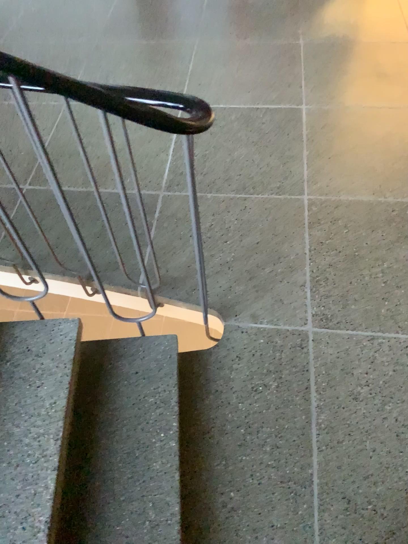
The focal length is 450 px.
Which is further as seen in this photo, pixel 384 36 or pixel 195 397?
pixel 384 36

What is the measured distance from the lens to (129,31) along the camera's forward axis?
10.2 feet

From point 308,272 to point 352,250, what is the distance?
8.7 inches

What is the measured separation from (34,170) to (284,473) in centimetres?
154

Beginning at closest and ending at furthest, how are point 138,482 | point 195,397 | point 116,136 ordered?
point 138,482
point 195,397
point 116,136

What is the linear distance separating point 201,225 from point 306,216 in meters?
0.47

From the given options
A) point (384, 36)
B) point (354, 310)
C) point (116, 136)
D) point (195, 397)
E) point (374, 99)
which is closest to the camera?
point (195, 397)

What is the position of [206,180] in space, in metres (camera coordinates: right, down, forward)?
(0.01, -0.42, 2.18)

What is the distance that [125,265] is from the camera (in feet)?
5.76

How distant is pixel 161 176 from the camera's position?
2203 millimetres

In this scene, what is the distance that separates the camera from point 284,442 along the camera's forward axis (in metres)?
1.43

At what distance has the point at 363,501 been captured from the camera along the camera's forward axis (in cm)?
132

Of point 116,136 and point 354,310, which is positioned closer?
point 354,310

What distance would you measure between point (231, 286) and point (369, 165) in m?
0.97

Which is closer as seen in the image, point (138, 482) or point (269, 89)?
point (138, 482)

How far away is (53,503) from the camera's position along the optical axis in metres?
1.22

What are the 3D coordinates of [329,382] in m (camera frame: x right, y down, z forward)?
(0.43, 0.40, 1.54)

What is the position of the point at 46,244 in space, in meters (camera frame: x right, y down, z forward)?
(-0.63, -0.09, 1.81)

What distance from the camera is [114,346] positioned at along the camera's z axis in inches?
59.9

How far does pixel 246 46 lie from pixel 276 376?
2.25 meters

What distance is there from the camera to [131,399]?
1.40 metres

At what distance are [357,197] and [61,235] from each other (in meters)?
1.31

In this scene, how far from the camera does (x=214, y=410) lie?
4.93 feet
